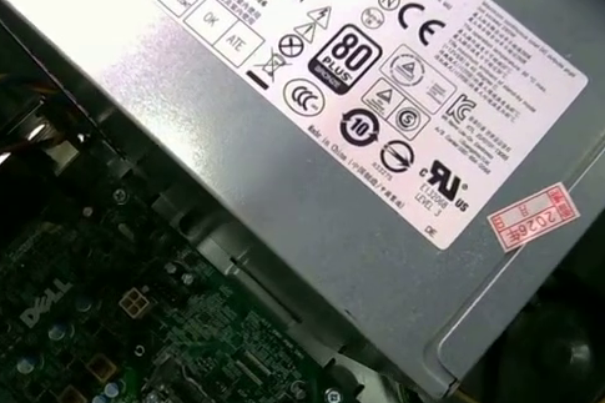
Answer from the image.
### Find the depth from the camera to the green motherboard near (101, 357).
roughly 213 millimetres

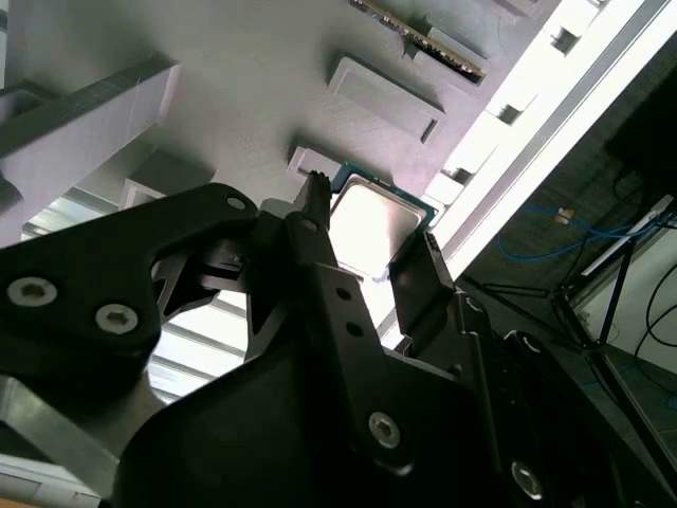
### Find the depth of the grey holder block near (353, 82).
roughly 193 millimetres

